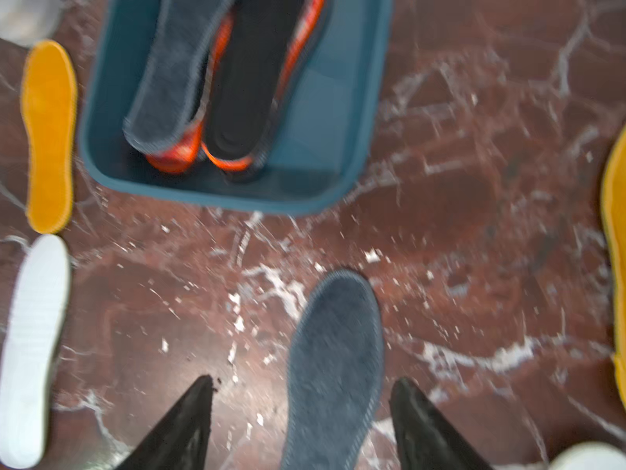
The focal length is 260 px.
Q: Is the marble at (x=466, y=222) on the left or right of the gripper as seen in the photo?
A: right
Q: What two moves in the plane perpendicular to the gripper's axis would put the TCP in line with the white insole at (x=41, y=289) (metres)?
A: left 0.298 metres, down 0.097 metres
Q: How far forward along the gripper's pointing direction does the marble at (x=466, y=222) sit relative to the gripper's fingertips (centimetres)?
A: 15.3 centimetres
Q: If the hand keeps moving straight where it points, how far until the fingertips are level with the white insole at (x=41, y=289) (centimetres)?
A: 18.0 centimetres
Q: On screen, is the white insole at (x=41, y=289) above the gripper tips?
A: yes
